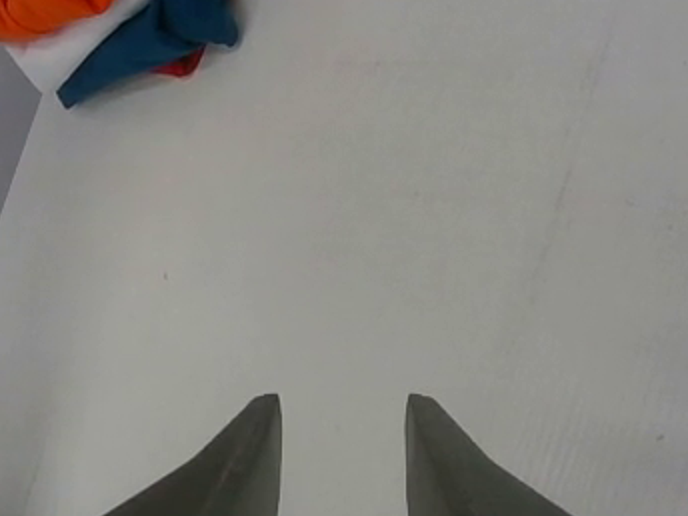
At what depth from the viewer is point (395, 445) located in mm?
445

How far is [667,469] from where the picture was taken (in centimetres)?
35.5

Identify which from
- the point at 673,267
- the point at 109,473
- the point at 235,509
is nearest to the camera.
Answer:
the point at 235,509

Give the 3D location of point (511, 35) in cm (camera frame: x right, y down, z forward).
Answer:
(10.4, -13.7, 48.3)

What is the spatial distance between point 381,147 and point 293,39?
143mm

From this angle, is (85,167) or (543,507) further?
(85,167)

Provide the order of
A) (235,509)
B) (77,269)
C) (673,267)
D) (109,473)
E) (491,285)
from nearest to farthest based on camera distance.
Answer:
(235,509)
(673,267)
(491,285)
(109,473)
(77,269)

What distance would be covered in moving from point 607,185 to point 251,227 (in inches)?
10.12

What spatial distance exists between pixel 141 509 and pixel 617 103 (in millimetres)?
398

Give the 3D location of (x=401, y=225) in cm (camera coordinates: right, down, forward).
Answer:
(3.6, -2.1, 48.4)

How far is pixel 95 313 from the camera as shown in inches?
25.39

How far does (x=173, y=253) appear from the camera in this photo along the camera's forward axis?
606 mm

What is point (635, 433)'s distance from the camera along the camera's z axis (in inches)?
14.51

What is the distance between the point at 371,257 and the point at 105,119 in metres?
0.357

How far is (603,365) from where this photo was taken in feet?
1.263

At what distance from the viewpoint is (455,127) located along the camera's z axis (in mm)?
483

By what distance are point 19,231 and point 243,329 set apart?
13.66 inches

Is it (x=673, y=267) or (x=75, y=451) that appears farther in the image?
(x=75, y=451)

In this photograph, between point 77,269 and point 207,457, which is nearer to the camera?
point 207,457

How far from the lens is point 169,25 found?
61.6cm

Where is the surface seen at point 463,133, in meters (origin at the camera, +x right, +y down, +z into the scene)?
(0.074, -0.077, 0.478)

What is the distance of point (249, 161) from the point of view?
585 mm

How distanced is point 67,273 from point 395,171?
13.63 inches
